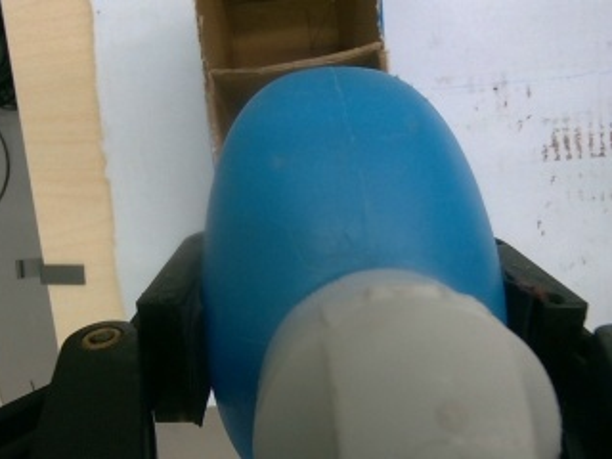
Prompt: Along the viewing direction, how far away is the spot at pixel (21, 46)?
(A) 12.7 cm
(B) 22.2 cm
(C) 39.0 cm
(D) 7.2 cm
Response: (C)

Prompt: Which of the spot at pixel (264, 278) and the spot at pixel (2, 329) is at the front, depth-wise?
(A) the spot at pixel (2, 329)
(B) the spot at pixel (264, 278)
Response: (B)

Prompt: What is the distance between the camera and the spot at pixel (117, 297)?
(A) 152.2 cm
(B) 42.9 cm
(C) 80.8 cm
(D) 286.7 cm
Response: (B)

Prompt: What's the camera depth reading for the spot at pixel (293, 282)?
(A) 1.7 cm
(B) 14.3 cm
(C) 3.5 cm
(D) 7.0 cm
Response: (D)

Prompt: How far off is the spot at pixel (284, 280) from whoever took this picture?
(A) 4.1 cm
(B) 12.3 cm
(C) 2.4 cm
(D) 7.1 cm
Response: (D)

